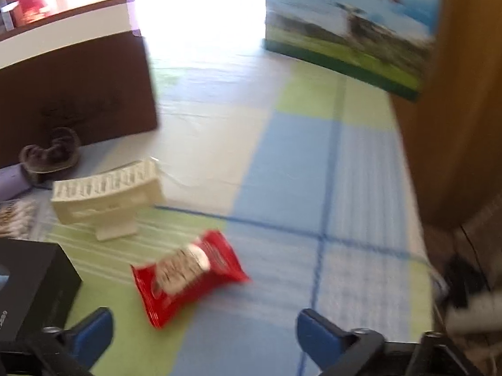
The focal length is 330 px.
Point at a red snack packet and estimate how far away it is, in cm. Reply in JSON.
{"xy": [190, 277], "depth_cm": 19.8}
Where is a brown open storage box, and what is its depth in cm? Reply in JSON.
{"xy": [29, 114], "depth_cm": 29.6}
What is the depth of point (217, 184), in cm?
28.6
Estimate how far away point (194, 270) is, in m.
0.200
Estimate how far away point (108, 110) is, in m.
0.318
